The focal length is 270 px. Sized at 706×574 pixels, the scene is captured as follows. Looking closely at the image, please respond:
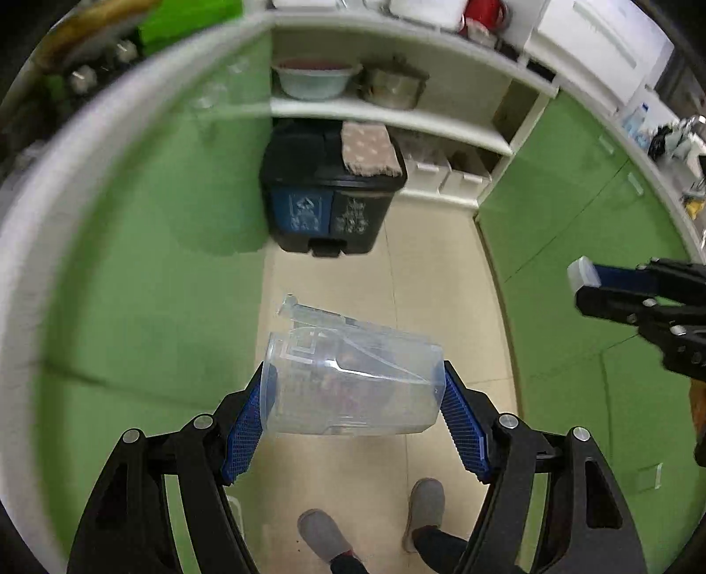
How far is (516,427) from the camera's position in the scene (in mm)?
67

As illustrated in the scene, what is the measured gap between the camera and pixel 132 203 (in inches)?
6.44

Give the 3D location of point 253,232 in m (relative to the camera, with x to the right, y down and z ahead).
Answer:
(-0.277, -0.181, 0.689)

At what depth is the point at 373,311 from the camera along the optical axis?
0.922 m

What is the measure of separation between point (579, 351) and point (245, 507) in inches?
38.89

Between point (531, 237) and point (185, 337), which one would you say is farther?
point (531, 237)

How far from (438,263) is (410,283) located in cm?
17.0

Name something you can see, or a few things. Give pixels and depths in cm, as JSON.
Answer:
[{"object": "two-bin trash can", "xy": [328, 208], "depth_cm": 76.2}]

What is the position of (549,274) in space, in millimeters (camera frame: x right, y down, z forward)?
(631, -81, 718)

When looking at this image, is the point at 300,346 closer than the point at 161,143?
Yes

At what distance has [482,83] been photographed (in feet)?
2.592

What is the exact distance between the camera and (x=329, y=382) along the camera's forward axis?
0.089 m

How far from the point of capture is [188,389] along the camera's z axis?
0.300m

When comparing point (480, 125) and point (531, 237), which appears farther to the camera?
point (480, 125)

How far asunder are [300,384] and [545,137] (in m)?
1.051

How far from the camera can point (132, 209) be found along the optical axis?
165 mm

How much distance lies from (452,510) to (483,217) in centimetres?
120.7

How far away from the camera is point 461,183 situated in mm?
1026
